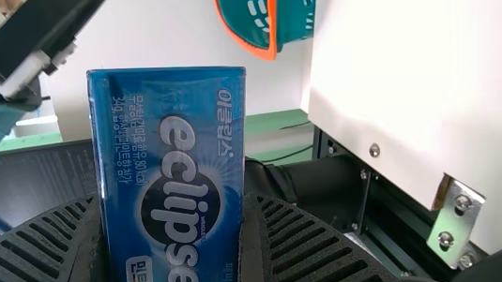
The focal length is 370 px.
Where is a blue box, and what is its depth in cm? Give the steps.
Location: (167, 124)
Opposite edges: (102, 207), (241, 203)
Size in pixels = sqrt((241 - 102)^2 + (207 - 203)^2) = 139 px
Real size: about 3.6 cm
Distance from the camera = focal length * real size / size in pixels = 370 * 3.6 / 139 = 9.6 cm
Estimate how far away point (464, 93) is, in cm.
26.3
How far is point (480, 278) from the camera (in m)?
0.229
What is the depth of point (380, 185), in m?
0.392
